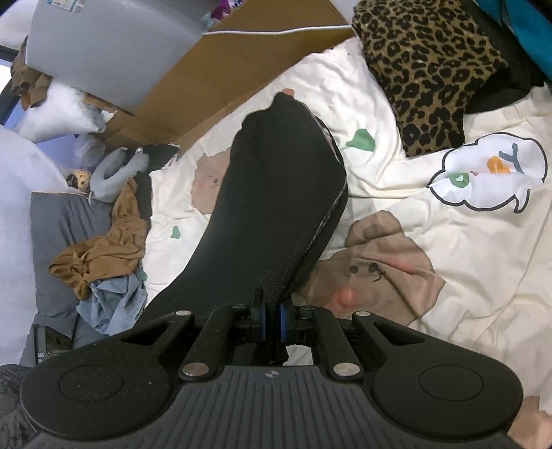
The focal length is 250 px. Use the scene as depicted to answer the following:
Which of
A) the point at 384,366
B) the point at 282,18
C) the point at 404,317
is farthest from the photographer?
the point at 282,18

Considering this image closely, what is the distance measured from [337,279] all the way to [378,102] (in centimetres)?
26.9

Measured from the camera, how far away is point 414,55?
9.66 inches

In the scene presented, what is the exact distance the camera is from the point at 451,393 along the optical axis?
0.132 ft

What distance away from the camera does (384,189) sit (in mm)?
313

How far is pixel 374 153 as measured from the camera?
33.6cm

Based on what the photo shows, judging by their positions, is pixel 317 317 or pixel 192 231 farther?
pixel 192 231

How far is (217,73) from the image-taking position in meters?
0.591

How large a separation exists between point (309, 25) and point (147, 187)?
0.697 meters

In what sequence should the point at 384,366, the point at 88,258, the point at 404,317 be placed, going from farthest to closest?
the point at 88,258, the point at 404,317, the point at 384,366

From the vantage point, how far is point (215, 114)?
0.764 m

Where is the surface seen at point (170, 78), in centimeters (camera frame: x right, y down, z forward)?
(-30.1, -46.0, 61.2)

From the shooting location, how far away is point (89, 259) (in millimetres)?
692

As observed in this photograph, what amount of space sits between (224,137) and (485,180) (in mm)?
594

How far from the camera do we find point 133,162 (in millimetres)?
830

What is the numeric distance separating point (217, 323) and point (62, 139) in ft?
3.810

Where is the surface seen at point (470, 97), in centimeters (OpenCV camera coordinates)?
(24.2, -16.9, 21.1)

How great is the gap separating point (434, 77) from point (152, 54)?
0.735 meters

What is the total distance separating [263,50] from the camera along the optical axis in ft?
1.642

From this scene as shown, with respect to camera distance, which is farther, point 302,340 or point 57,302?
point 57,302

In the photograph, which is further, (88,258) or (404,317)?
(88,258)

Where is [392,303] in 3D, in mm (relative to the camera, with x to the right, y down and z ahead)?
(140, 79, 271)

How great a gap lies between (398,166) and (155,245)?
2.300ft
